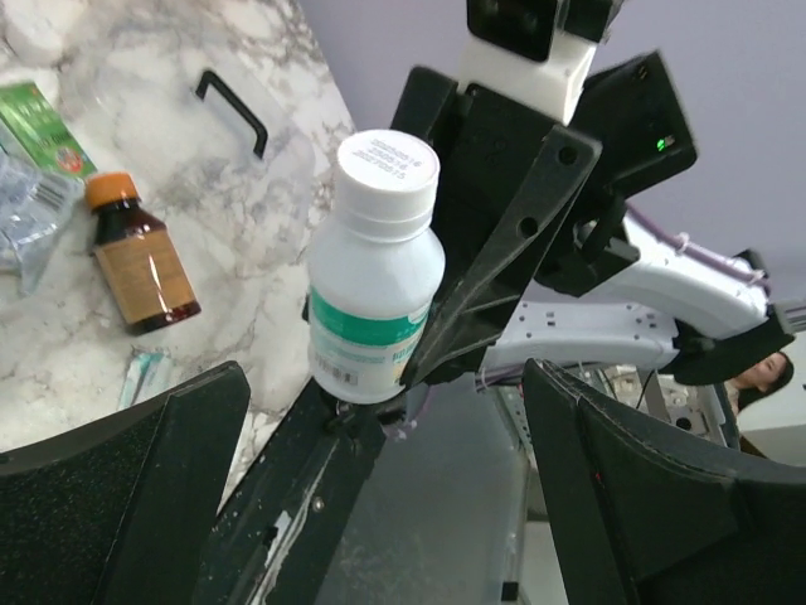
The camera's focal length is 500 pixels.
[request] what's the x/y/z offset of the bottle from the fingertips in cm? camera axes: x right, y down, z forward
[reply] (-0.2, -2.6, -0.3)
